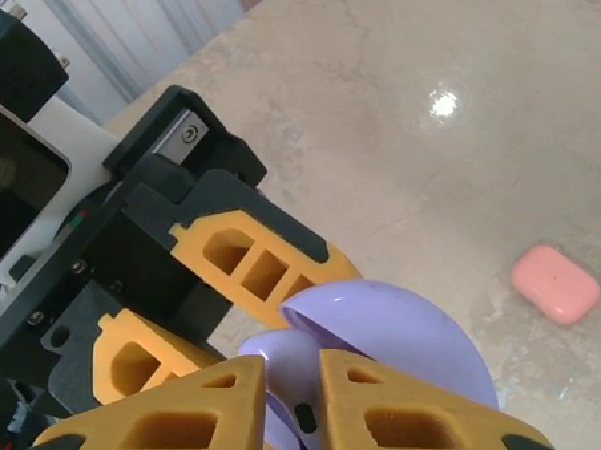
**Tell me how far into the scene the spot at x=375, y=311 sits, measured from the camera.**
Roughly 0.099 meters.

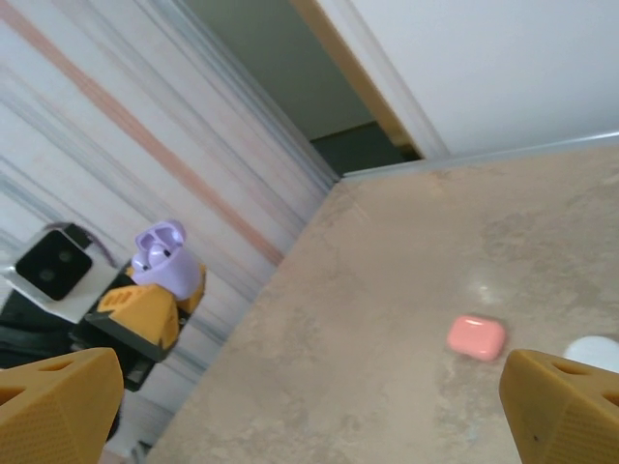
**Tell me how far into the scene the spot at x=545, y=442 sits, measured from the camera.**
Roughly 0.077 meters.

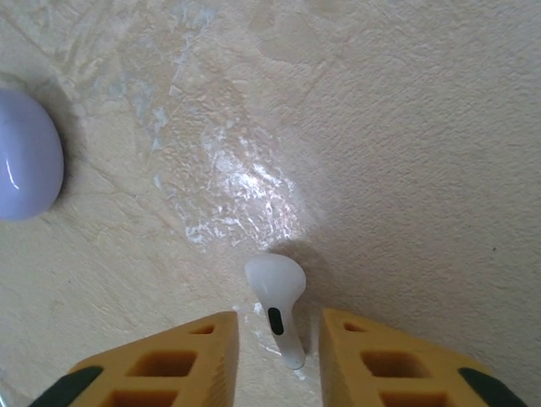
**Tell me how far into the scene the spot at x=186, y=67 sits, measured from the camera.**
Roughly 0.106 meters.

